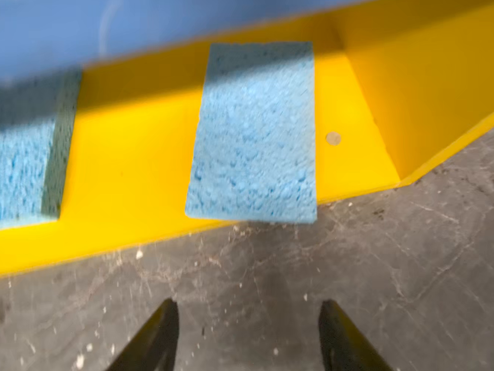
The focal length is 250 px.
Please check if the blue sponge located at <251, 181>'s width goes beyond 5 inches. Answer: No
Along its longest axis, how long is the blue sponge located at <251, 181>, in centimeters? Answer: Approx. 11.9 centimeters
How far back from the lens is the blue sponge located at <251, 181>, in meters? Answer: Approx. 0.146 meters
